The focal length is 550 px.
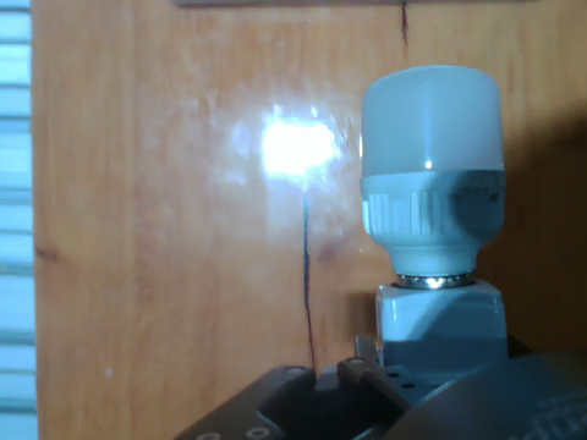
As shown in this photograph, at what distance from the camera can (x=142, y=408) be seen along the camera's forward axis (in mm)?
351

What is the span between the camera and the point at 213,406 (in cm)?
34.5

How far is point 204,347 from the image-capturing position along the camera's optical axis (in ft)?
1.126

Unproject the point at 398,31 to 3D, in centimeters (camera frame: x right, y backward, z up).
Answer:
(6.0, -31.7, 10.9)

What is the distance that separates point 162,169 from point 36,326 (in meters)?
0.126

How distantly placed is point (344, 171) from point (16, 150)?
20.0 cm

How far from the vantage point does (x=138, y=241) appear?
34.4cm

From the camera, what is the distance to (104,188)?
345 millimetres

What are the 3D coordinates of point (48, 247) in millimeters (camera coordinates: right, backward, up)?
(-149, -352, -17)

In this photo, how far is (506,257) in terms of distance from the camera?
1.039 ft

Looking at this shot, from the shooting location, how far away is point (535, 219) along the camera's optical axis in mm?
313

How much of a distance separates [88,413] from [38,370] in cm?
4.1

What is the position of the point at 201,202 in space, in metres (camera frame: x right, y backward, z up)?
(-0.055, -0.338, 0.011)

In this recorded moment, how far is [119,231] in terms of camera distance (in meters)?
0.345

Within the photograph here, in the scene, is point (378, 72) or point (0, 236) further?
point (0, 236)

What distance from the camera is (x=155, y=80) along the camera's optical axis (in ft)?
1.105

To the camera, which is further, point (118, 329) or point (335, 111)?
point (118, 329)

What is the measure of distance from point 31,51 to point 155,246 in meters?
0.138

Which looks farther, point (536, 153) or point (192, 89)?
point (192, 89)

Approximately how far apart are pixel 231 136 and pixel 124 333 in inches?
5.41

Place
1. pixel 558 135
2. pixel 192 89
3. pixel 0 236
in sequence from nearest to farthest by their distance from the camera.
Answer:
pixel 558 135, pixel 192 89, pixel 0 236

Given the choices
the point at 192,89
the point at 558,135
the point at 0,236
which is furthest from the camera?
the point at 0,236

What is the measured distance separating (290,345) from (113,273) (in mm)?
117
